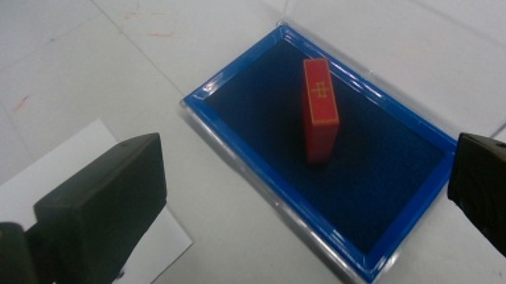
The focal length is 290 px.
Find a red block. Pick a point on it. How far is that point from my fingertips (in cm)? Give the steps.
Where the fingertips would meet: at (302, 147), depth ≈ 11.2 cm
Red block: at (320, 108), depth ≈ 11.0 cm
Ahead = object depth - fingertip depth = 11.0 - 11.2 = -0.2 cm
Right of the fingertips ≈ 0.7 cm
Down from the fingertips ≈ -1.5 cm
Distance = √(ahead² + right² + down²) = √((-0.2)² + 0.7² + (-1.5)²) = 1.7 cm
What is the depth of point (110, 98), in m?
0.19
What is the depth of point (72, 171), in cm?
16.6
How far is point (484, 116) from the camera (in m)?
0.17
